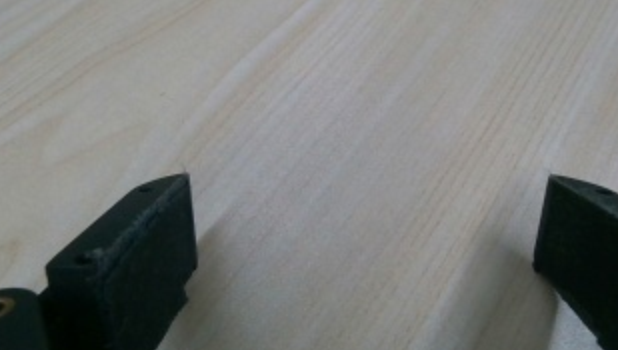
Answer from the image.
Q: From this vantage point, how far off is the spot at (213, 67), in mm?
A: 132mm
Q: From this vantage point, how far off is the spot at (227, 223), in mm?
A: 109mm
Q: From this vantage point, how far off is the spot at (135, 131), in mm?
A: 122mm
Q: From this vantage point, how far off is the spot at (523, 285), in mm?
A: 99mm
Q: From this vantage point, how far off is the spot at (489, 285), in mm?
A: 99mm
Q: From this vantage point, how far off is the spot at (471, 45), in mm?
A: 133mm
